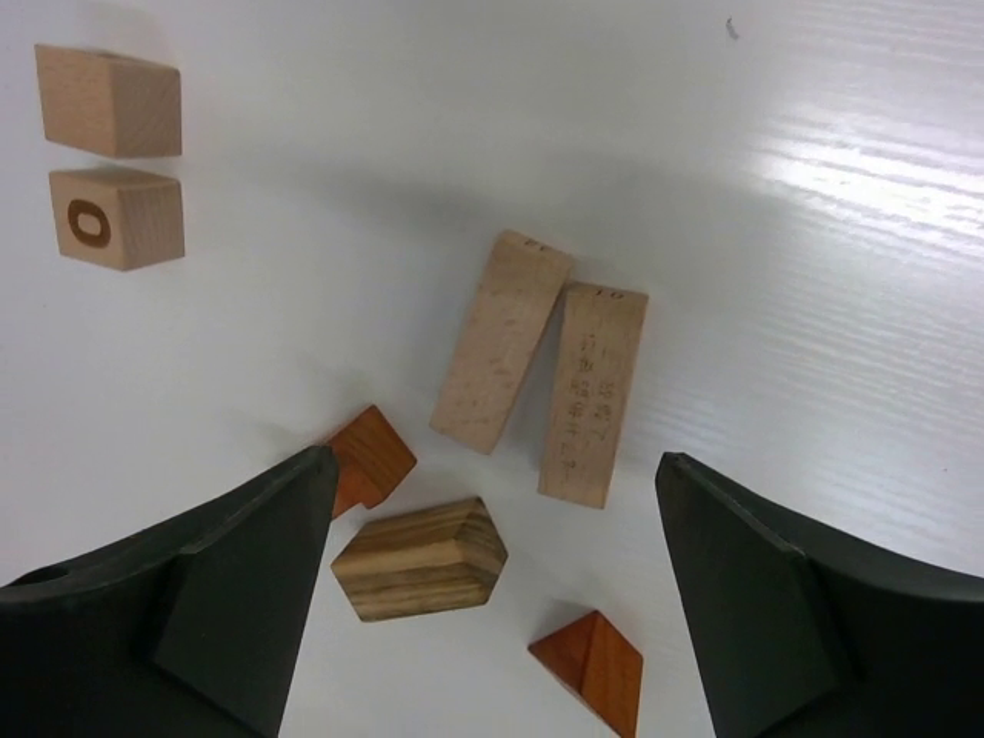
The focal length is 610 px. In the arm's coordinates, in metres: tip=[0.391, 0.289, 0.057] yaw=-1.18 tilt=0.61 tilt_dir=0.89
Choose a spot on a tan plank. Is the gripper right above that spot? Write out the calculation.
Tan plank: at (525, 277)
Spot straight below the gripper: (546, 391)
Offset right in the picture ≈ -0.008 m
Offset up in the picture ≈ 0.037 m
Picture right, in the arm's axes = (cos(yaw), sin(yaw)) = (cos(-1.18), sin(-1.18)) = (0.381, -0.925)
Picture up, in the arm's axes = (-sin(yaw), cos(yaw)) = (0.925, 0.381)
Move = offset right * picture right + offset up * picture up = -0.008 * (0.381, -0.925) + 0.037 * (0.925, 0.381) = (0.031, 0.021) m
New position = tip + move = (0.391, 0.289) + (0.031, 0.021) = (0.422, 0.310) m
Distance to move = sqrt(0.031^2 + 0.021^2) = 0.037 m
Lined up (within 0.02 m)? 0.037 >= 0.02, so no
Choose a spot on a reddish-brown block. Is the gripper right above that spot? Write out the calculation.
Reddish-brown block: at (371, 449)
Spot straight below the gripper: (546, 391)
Offset right in the picture ≈ -0.065 m
Offset up in the picture ≈ -0.030 m
Picture right, in the arm's axes = (cos(yaw), sin(yaw)) = (cos(-1.18), sin(-1.18)) = (0.381, -0.925)
Picture up, in the arm's axes = (-sin(yaw), cos(yaw)) = (0.925, 0.381)
Move = offset right * picture right + offset up * picture up = -0.065 * (0.381, -0.925) + (-0.030) * (0.925, 0.381) = (-0.053, 0.049) m
New position = tip + move = (0.391, 0.289) + (-0.053, 0.049) = (0.338, 0.338) m
Distance to move = sqrt((-0.053)^2 + 0.049^2) = 0.072 m
Lined up (within 0.02 m)? 0.072 >= 0.02, so no
